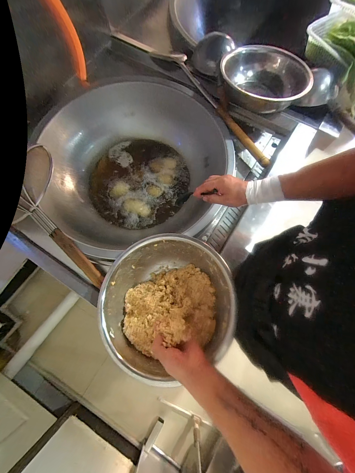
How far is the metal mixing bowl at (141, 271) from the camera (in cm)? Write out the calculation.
Opposite edges: (167, 233), (167, 387)
Physical span ≈ 44.6 cm
Span in the image = 387 − 233 = 154 px
Focal length ≈ 200 px
Distance = focal length × physical span ÷ span in the image = 200 × 44.6 ÷ 154 = 57.9 cm
